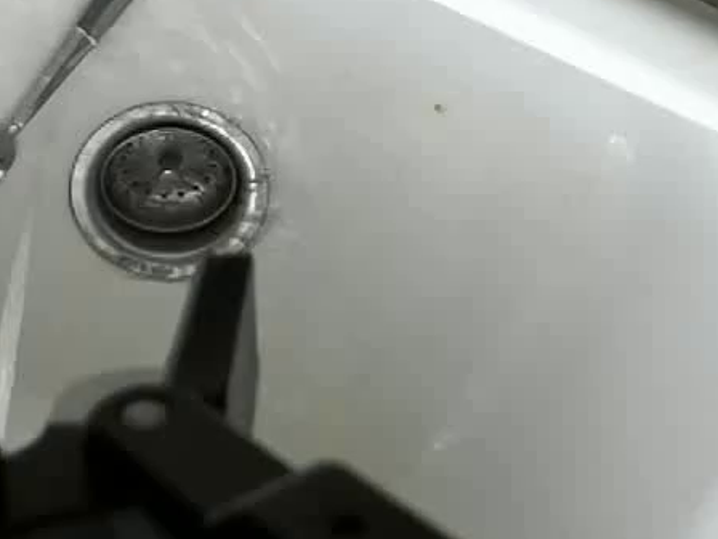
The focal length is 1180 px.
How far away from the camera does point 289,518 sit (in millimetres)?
94

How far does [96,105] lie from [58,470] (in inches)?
21.96

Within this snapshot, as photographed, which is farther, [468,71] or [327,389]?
[327,389]

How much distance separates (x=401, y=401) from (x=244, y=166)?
0.631 feet

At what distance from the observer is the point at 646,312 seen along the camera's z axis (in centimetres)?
68.2

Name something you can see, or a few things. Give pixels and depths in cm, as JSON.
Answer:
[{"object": "sink", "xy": [537, 220], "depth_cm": 71.4}]

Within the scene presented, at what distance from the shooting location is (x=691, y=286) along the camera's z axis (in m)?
0.645

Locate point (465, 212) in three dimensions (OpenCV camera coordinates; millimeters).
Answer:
(65, -35, 713)

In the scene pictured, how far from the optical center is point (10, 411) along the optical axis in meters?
0.711

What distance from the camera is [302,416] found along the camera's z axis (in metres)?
0.764

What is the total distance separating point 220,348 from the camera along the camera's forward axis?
0.130 m

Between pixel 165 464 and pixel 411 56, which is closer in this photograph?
pixel 165 464

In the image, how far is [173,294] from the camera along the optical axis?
714 millimetres

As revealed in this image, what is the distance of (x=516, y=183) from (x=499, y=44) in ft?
0.299

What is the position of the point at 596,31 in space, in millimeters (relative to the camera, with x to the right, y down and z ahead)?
(93, -93, 452)

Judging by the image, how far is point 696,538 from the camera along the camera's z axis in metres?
0.648

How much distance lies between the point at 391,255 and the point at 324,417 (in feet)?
0.394

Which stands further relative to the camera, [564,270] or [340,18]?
[564,270]
